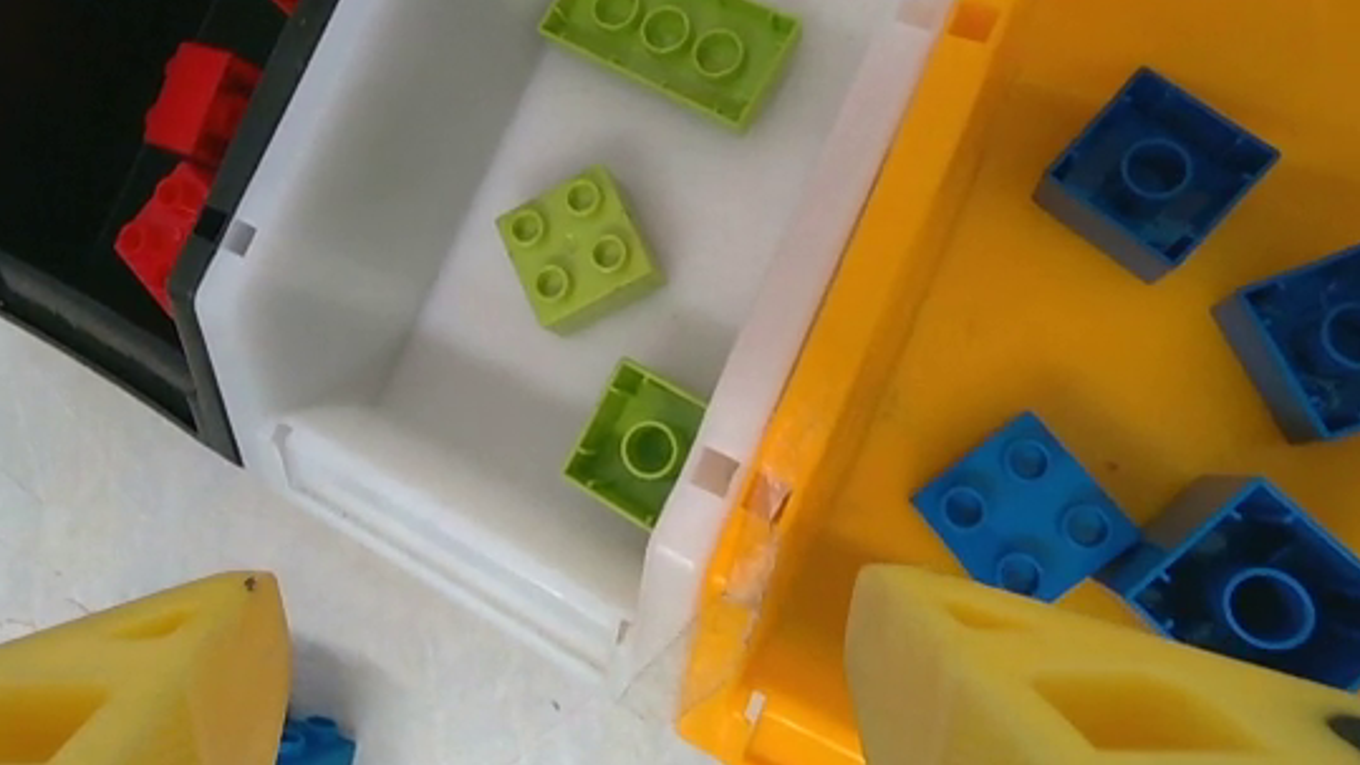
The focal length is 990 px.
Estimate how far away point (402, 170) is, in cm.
24.4
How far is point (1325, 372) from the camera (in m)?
0.19
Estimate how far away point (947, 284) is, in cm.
23.4
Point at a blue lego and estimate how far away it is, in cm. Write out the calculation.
Position in the image: (1156, 167)
Edge pixels: (1092, 119), (1212, 227)
Apparent span = sqrt((1212 - 1092)^2 + (227 - 119)^2) = 161 px
Real span ≈ 3.2 cm
Depth = focal length * real span / apparent span = 990 * 3.2 / 161 = 19.7 cm
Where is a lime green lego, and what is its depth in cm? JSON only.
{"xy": [657, 23], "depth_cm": 26.3}
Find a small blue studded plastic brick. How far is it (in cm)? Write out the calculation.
Position in the image: (1298, 326)
Edge pixels: (1288, 273), (1348, 432)
Apparent span = sqrt((1348 - 1288)^2 + (432 - 273)^2) = 170 px
Real span ≈ 3.2 cm
Depth = focal length * real span / apparent span = 990 * 3.2 / 170 = 18.6 cm
